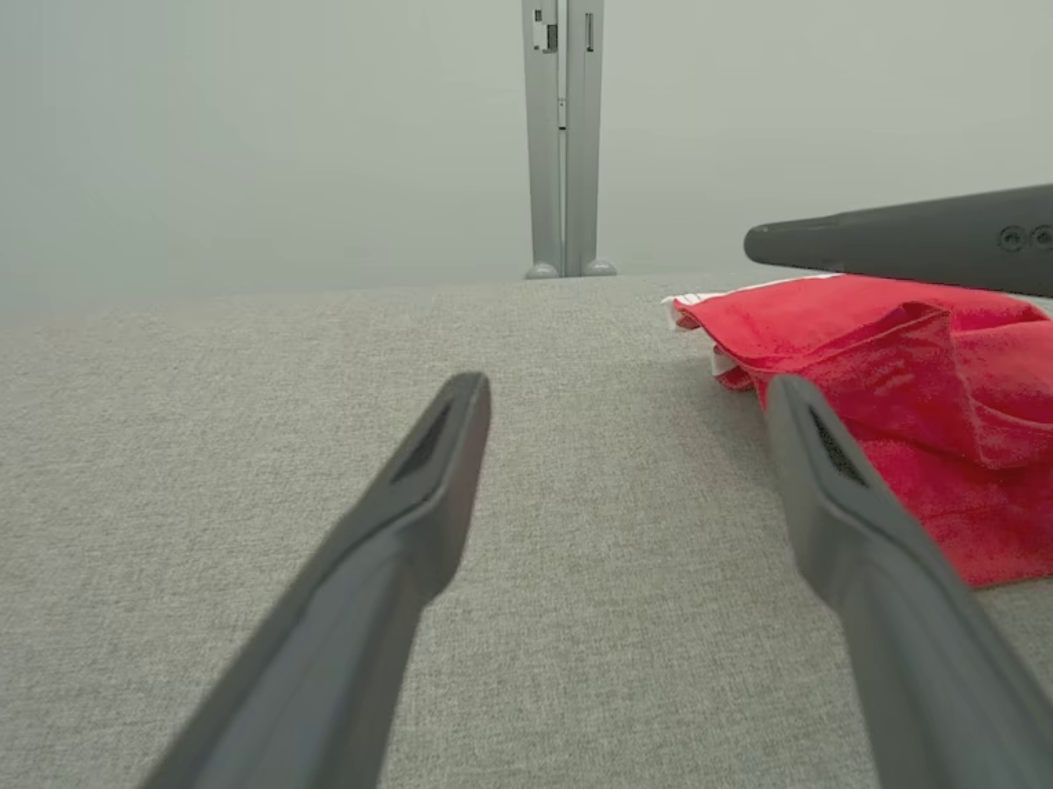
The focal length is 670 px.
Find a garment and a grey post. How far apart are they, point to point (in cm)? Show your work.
Garment: pixel (1009, 437), depth ≈ 23.3 cm
Grey post: pixel (561, 80), depth ≈ 67.9 cm
Offset across the image ≈ 36.2 cm
Depth offset = 67.9 - 23.3 = 44.6 cm
Straight-line distance = sqrt(offset across the image^2 + depth offset^2) = sqrt(36.2^2 + 44.6^2) = 57.4 cm
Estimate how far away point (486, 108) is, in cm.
68.0
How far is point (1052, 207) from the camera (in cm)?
14.6
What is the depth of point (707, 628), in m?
0.22
